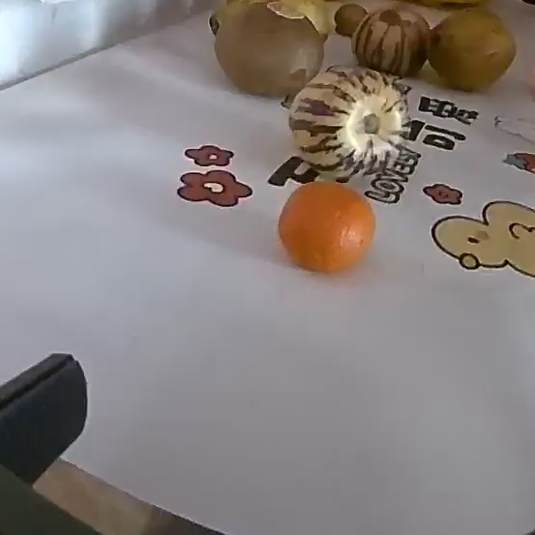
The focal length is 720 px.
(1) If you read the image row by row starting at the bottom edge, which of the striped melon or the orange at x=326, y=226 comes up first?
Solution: the orange
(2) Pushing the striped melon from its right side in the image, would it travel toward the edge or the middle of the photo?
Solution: the middle
